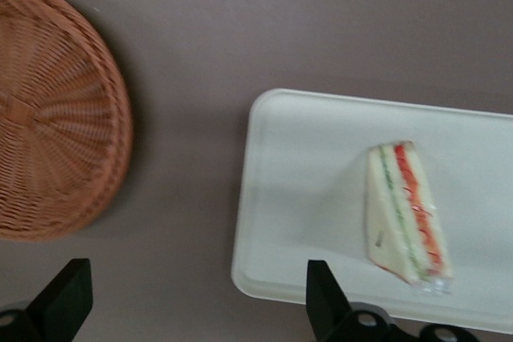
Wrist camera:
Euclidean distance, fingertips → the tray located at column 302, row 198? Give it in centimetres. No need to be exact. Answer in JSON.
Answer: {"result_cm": 29}
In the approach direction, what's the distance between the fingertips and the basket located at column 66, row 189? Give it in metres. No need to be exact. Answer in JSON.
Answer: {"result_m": 0.28}
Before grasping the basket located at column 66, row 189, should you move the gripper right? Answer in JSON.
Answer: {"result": false}
